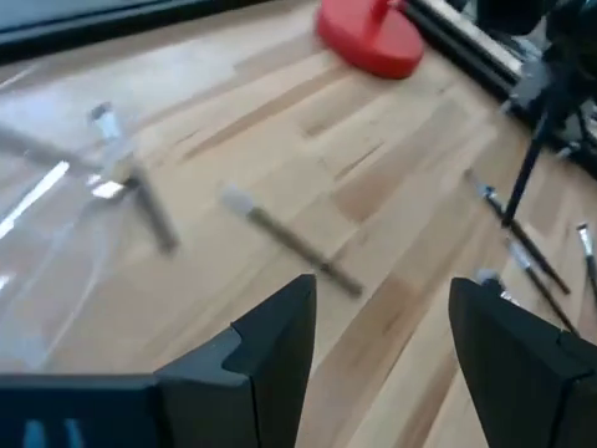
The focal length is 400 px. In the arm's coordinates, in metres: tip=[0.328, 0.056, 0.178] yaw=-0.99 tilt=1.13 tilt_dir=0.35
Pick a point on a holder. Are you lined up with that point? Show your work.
Holder: pixel (10, 230)
Where the gripper would land if lowered vertically: (242, 446)
Error right in the image ≈ -0.159 m
Error up in the image ≈ 0.098 m
Image right, in the arm's axes = (cos(yaw), sin(yaw)) = (cos(-0.99), sin(-0.99)) = (0.549, -0.836)
Image up, in the arm's axes = (-sin(yaw), cos(yaw)) = (0.836, 0.549)
Move = error right × image right + error up × image up = -0.159 × (0.549, -0.836) + 0.098 × (0.836, 0.549) = (-0.005, 0.187) m
Target = tip + move = (0.328, 0.056) + (-0.005, 0.187) = (0.323, 0.243) m
Distance to move = √((-0.005)² + 0.187²) = 0.187 m
Lined up (within 0.02 m)? 0.187 ≥ 0.02, so no
